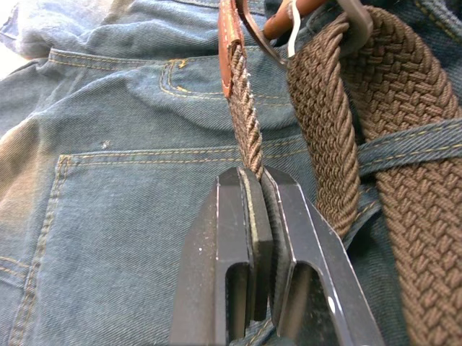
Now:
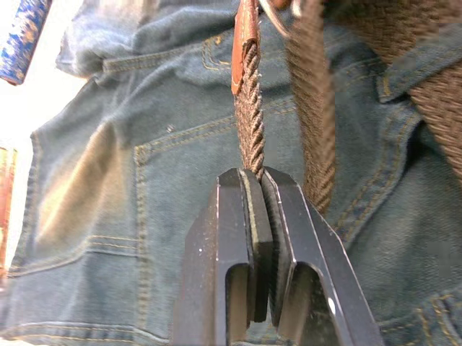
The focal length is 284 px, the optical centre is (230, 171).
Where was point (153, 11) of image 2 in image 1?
[122, 13]
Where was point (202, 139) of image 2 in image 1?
[137, 166]
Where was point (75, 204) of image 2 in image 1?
out of view
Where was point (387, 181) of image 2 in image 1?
hidden
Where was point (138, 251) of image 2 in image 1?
[26, 282]
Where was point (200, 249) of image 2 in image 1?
on the gripper
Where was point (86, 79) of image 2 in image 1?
[26, 61]
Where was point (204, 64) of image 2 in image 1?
[160, 84]
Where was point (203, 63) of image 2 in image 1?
[160, 83]
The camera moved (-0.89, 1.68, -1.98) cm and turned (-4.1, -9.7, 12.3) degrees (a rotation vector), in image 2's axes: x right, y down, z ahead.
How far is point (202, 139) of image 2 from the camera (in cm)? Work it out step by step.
Match in image 1: (137, 166)
Lens distortion: small
Without the rotation = (137, 166) rotated by (4.1, 9.7, -12.3) degrees = (186, 161)
Shift in y = 161 - 139 = 22 px
Pixels from centre = 161 - 171 = -10 px
Depth = (focal length * move down - pixels from centre * move ahead) / shift = (284 * 1.68 - (-10) * (-1.98)) / 22 = (477.12 - 19.8) / 22 = 457.32 / 22 = 20.8 cm
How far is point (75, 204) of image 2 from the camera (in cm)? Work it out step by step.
Match in image 1: out of view, so can't triangulate
Depth ~ 27.7 cm
